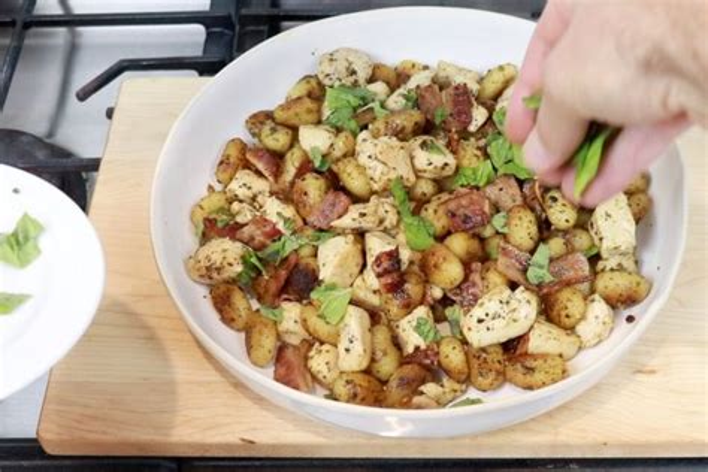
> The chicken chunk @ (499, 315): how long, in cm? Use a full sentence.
The overall length of the chicken chunk @ (499, 315) works out to 4.3 cm.
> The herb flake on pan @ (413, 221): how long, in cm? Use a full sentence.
The overall length of the herb flake on pan @ (413, 221) works out to 4.2 cm.
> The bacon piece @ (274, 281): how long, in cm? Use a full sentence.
The overall length of the bacon piece @ (274, 281) works out to 3.3 cm.
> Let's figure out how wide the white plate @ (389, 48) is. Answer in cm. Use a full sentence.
The physical width of the white plate @ (389, 48) comes out to 30.2 cm.
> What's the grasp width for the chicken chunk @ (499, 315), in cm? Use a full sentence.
The real width of the chicken chunk @ (499, 315) is roughly 2.7 cm.
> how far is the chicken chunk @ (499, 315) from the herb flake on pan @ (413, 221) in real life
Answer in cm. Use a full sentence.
The herb flake on pan @ (413, 221) and the chicken chunk @ (499, 315) sit about 8.2 cm from each other.
